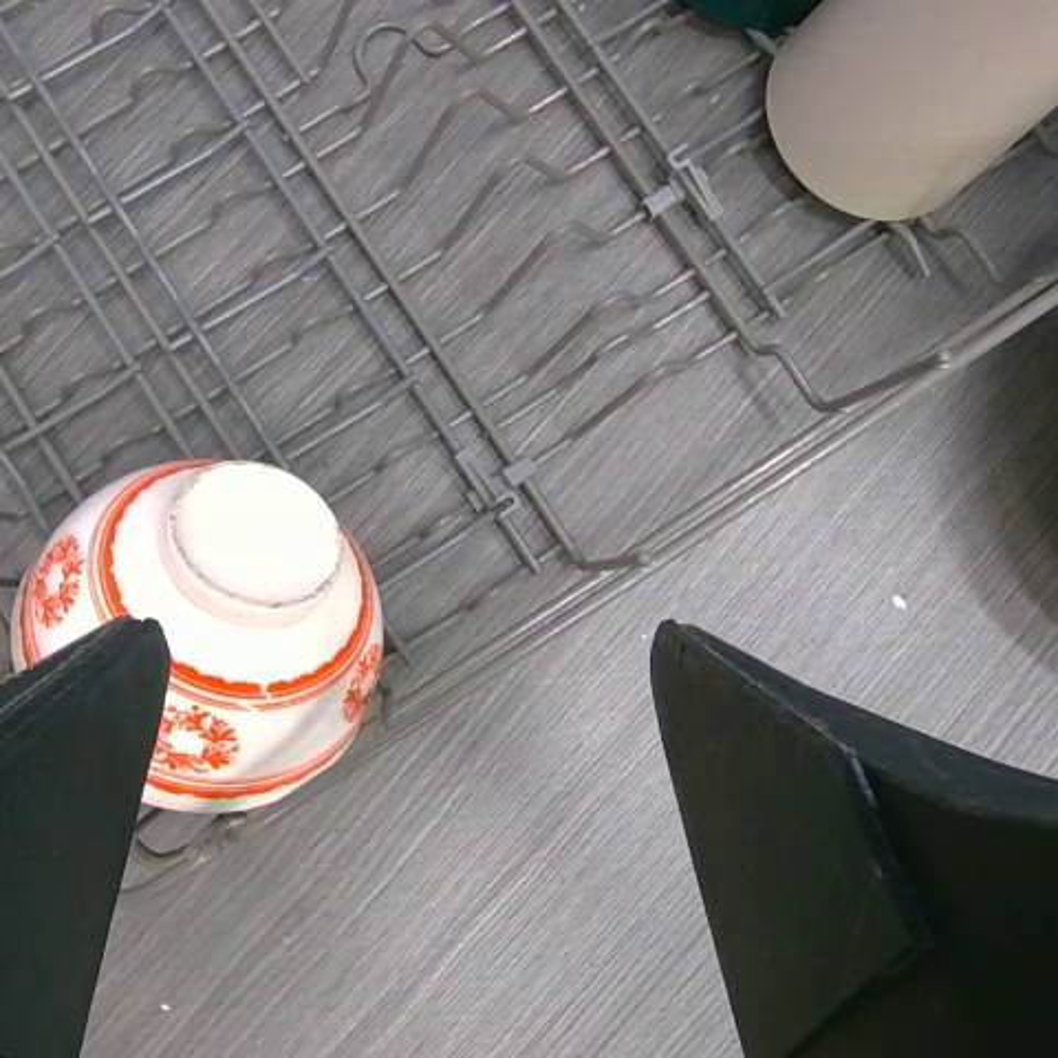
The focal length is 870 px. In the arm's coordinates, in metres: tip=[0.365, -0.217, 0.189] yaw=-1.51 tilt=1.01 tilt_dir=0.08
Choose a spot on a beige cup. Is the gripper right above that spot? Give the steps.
Beige cup: at (895, 98)
Spot straight below the gripper: (422, 642)
Offset right in the picture ~ 0.154 m
Offset up in the picture ~ 0.173 m
Picture right, in the arm's axes = (cos(yaw), sin(yaw)) = (cos(-1.51), sin(-1.51)) = (0.061, -0.998)
Picture up, in the arm's axes = (-sin(yaw), cos(yaw)) = (0.998, 0.061)
Move = offset right * picture right + offset up * picture up = 0.154 * (0.061, -0.998) + 0.173 * (0.998, 0.061) = (0.182, -0.143) m
Goal = tip + move = (0.365, -0.217) + (0.182, -0.143) = (0.547, -0.360) m
Length of the move = sqrt(0.182**2 + (-0.143)**2) = 0.231 m
Lined up (within 0.02 m)? 0.231 >= 0.02, so no
